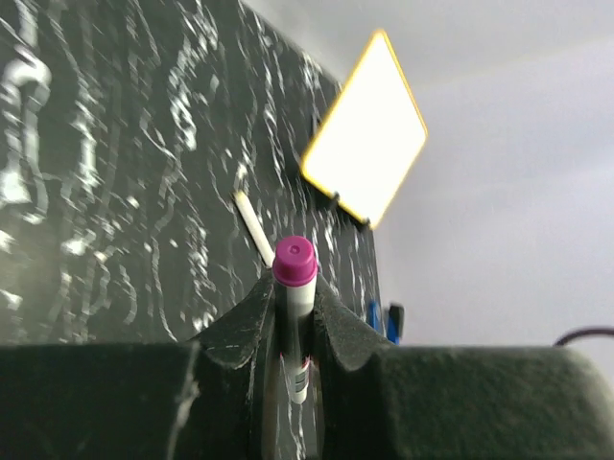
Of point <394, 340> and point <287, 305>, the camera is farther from point <394, 340>.
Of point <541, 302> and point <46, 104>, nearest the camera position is point <46, 104>.
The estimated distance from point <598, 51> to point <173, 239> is 80.4 cm.
